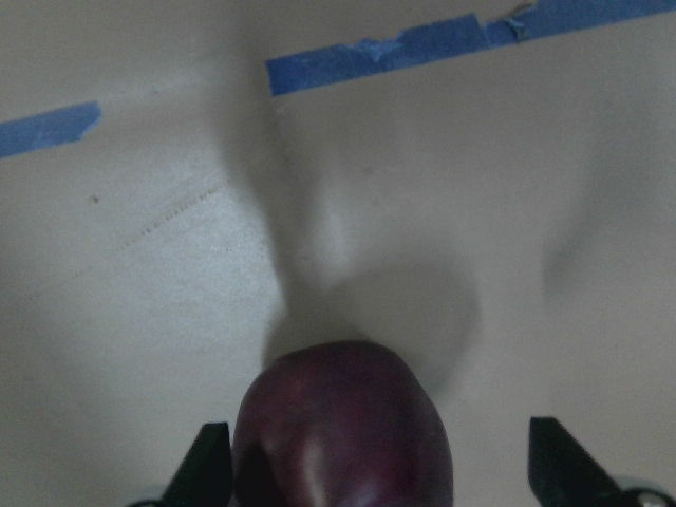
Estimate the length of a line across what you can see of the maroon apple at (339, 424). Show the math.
Actual size: about 6.8 cm
Edges: (237, 424), (442, 424)
Size in the image = 442 - 237 = 205 px
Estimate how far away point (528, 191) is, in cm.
15.7
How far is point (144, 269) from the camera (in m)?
0.17
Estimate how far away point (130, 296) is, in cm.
17.5
